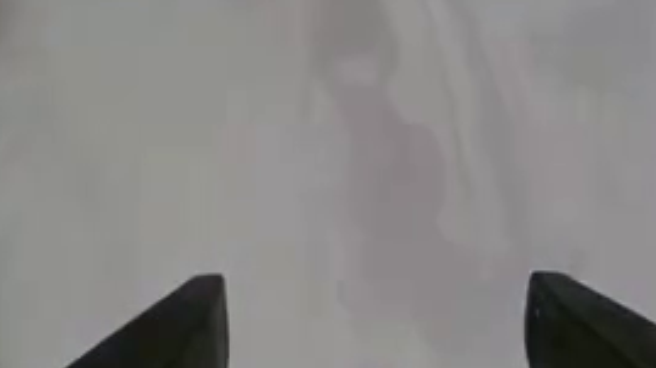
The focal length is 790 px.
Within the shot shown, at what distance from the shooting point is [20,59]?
0.356 metres

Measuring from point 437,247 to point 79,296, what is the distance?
14.1 cm

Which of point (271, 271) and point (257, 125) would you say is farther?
point (257, 125)

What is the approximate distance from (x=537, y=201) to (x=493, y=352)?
2.74 inches

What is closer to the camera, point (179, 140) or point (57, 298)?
point (57, 298)

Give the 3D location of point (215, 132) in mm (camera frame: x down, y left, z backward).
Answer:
(-22, 49, -339)

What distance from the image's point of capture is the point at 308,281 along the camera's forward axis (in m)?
0.306

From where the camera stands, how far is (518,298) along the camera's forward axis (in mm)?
305

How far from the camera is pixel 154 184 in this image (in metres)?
0.325

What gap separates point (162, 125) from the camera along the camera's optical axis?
340mm

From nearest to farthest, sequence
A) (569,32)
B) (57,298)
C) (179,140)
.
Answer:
(57,298), (179,140), (569,32)

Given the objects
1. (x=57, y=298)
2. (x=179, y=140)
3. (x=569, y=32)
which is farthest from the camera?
(x=569, y=32)

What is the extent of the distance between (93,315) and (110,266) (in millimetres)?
21

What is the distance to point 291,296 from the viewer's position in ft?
0.991

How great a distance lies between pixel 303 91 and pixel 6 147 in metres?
0.131

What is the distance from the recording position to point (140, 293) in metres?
0.300

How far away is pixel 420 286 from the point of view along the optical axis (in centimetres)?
30.6

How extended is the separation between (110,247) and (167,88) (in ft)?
0.263

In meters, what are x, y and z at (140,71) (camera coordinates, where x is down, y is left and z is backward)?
(-0.051, 0.086, -0.355)

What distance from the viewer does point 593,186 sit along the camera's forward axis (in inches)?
13.10

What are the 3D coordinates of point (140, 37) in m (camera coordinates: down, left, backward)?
(-0.069, 0.088, -0.365)

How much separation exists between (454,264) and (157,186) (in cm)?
12.5
